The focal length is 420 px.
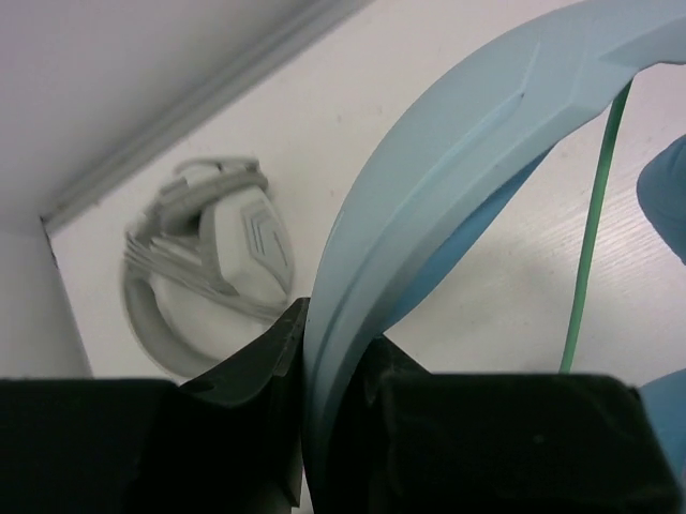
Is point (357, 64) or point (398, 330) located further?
point (357, 64)

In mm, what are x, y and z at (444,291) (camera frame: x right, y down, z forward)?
(91, 27, 389)

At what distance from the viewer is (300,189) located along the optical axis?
1.465 ft

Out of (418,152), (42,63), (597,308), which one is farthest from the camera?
(42,63)

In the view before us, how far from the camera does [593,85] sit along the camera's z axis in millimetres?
71

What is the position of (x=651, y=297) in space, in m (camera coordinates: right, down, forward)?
(0.249, 0.028, 0.338)

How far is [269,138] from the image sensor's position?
0.47 m

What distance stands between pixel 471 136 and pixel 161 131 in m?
0.55

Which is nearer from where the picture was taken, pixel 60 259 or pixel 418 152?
pixel 418 152

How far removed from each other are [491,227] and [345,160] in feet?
0.53

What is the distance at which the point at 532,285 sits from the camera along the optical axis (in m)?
0.37

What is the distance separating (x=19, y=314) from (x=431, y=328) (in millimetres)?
492

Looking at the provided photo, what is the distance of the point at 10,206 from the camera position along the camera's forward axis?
1.831 ft

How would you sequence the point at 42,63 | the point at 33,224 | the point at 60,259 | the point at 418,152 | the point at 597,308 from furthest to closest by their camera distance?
the point at 33,224 → the point at 60,259 → the point at 42,63 → the point at 597,308 → the point at 418,152

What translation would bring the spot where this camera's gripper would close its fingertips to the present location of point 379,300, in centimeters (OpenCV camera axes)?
(1.2, -0.9, -7.1)

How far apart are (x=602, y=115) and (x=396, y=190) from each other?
0.38 meters

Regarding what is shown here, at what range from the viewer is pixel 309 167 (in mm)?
447

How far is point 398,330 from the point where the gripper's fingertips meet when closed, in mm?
261

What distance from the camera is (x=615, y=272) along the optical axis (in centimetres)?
34.7

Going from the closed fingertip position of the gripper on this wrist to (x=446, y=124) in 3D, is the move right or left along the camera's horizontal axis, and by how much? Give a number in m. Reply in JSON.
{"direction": "right", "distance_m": 0.026}

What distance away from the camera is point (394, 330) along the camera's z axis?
1.314 ft

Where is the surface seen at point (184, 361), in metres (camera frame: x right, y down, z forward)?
(-0.166, 0.102, 0.430)

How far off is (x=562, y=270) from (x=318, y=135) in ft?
0.90

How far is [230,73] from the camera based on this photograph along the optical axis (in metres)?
0.51

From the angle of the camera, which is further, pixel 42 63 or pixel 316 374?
pixel 42 63

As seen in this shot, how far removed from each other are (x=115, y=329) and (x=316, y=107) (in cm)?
35.5

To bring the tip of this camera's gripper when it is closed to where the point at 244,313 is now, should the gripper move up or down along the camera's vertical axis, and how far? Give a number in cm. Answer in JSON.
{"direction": "down", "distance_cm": 2.9}
